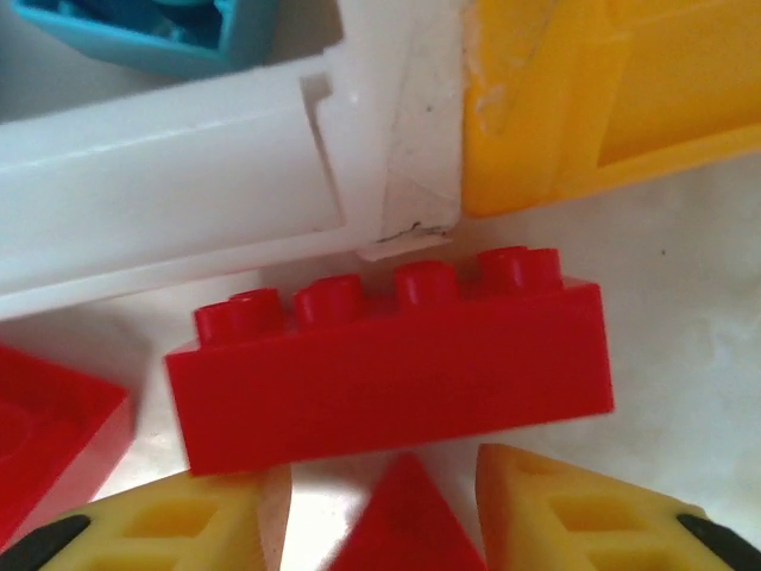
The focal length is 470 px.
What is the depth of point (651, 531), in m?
0.060
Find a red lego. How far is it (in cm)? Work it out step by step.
Position in the image: (445, 359)
Endpoints: (174, 394), (603, 322)
Size in pixels = √((603 - 174)² + (394 - 322)²) = 435 px
True size ≈ 5.8 cm
Depth = focal length × true size / size in pixels = 470 × 5.8 / 435 = 6.3 cm
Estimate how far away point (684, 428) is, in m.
0.100
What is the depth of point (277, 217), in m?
0.060
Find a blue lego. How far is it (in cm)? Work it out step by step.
Position in the image: (181, 38)
Endpoints: (58, 39), (271, 39)
Size in pixels = 271 - 58 = 213 px
True size ≈ 3.4 cm
Depth = focal length × true size / size in pixels = 470 × 3.4 / 213 = 7.5 cm
